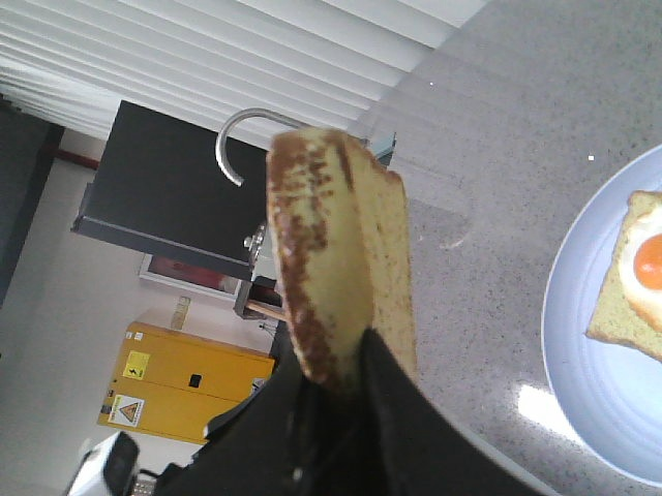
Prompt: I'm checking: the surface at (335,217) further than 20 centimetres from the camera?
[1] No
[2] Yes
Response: [1] No

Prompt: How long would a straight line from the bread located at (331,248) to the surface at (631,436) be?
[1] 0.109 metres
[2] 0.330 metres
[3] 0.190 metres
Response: [2] 0.330 metres

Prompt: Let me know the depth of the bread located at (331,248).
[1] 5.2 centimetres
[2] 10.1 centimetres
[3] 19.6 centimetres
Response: [2] 10.1 centimetres

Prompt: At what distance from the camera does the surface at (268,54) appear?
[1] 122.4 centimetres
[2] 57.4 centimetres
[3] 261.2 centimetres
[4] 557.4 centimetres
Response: [1] 122.4 centimetres

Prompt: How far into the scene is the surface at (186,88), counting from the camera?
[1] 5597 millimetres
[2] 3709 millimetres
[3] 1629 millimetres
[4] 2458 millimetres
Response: [3] 1629 millimetres

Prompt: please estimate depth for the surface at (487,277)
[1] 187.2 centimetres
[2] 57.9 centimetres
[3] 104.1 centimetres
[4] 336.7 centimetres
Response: [2] 57.9 centimetres

